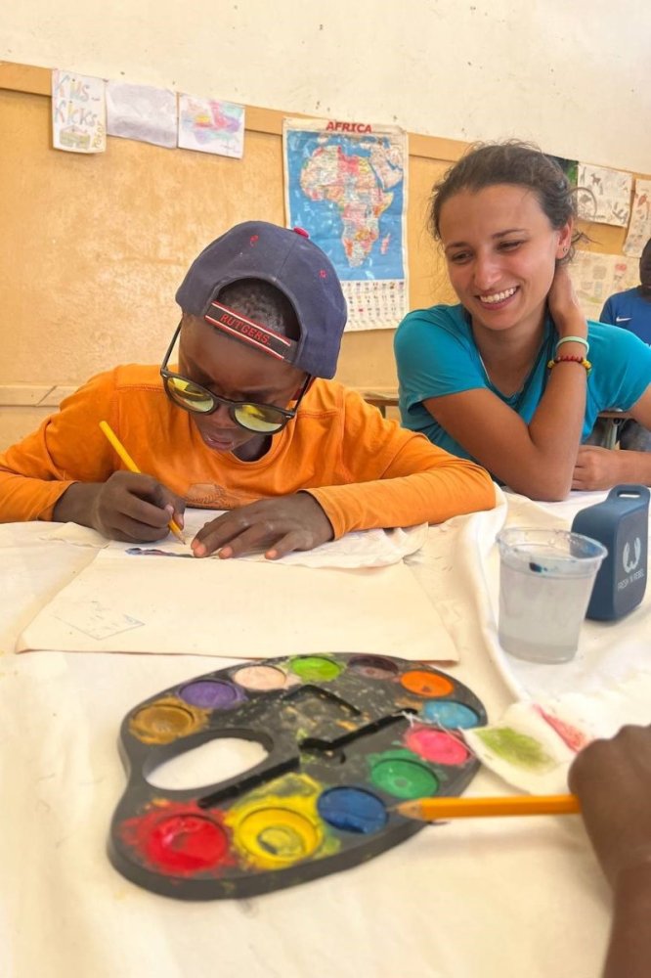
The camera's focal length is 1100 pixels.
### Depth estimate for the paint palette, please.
62.1 centimeters

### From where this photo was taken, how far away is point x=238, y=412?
109.3 centimeters

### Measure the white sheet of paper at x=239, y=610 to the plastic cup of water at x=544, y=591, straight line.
23.7 centimeters

